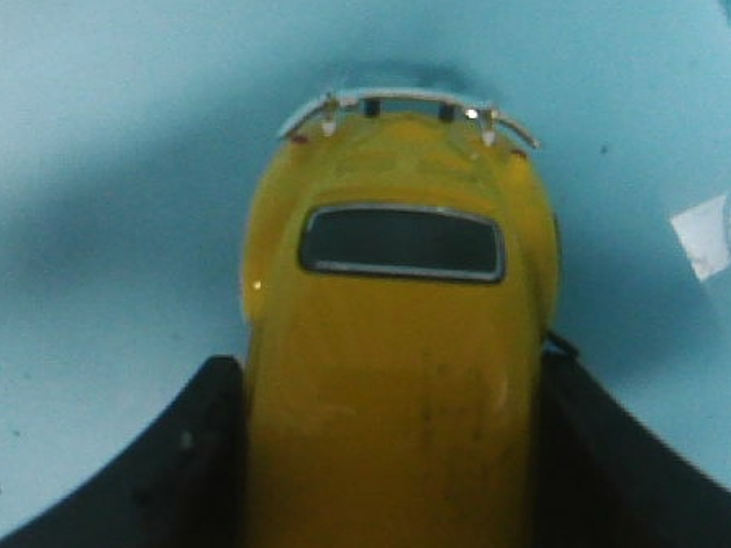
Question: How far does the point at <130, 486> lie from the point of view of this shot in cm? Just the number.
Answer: 8.0

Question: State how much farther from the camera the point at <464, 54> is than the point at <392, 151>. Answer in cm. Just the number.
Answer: 2.3

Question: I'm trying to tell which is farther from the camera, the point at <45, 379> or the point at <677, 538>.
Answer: point at <45, 379>

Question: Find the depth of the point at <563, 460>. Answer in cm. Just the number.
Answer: 8.5

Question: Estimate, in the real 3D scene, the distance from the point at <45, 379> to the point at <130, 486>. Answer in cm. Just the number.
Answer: 8.0

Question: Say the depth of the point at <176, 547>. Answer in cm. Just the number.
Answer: 6.8

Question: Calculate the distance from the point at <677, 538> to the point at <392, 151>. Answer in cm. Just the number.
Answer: 6.8

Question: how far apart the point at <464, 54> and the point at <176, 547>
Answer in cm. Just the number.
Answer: 10.2

